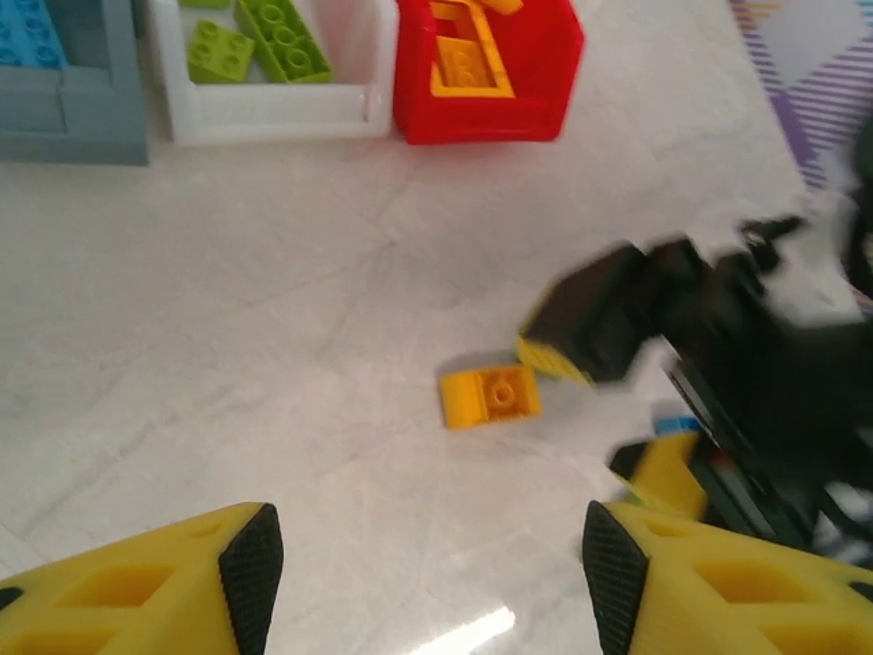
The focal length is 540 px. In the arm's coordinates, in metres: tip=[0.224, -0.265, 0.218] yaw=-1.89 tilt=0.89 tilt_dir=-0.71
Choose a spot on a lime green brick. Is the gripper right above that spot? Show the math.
Lime green brick: at (289, 55)
Spot straight below the gripper: (259, 527)
Error right in the picture ≈ -0.013 m (measured parallel to the ground, though from here the point appears right of the landing spot)
Error up in the picture ≈ 0.262 m
Picture right, in the arm's axes = (cos(yaw), sin(yaw)) = (cos(-1.89), sin(-1.89)) = (-0.314, -0.949)
Picture up, in the arm's axes = (-sin(yaw), cos(yaw)) = (0.949, -0.314)
Move = error right × picture right + error up × picture up = -0.013 × (-0.314, -0.949) + 0.262 × (0.949, -0.314) = (0.253, -0.070) m
Target = tip + move = (0.224, -0.265) + (0.253, -0.070) = (0.477, -0.335) m
Length of the move = √(0.253² + (-0.070)²) = 0.263 m
Lined up (within 0.02 m)? 0.263 ≥ 0.02, so no
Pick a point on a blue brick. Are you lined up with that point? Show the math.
Blue brick: at (29, 37)
Spot straight below the gripper: (259, 527)
Error right in the picture ≈ -0.135 m
Error up in the picture ≈ 0.226 m
Picture right, in the arm's axes = (cos(yaw), sin(yaw)) = (cos(-1.89), sin(-1.89)) = (-0.314, -0.949)
Picture up, in the arm's axes = (-sin(yaw), cos(yaw)) = (0.949, -0.314)
Move = error right × picture right + error up × picture up = -0.135 × (-0.314, -0.949) + 0.226 × (0.949, -0.314) = (0.257, 0.057) m
Target = tip + move = (0.224, -0.265) + (0.257, 0.057) = (0.481, -0.208) m
Length of the move = √(0.257² + 0.057²) = 0.263 m
Lined up (within 0.02 m)? 0.263 ≥ 0.02, so no
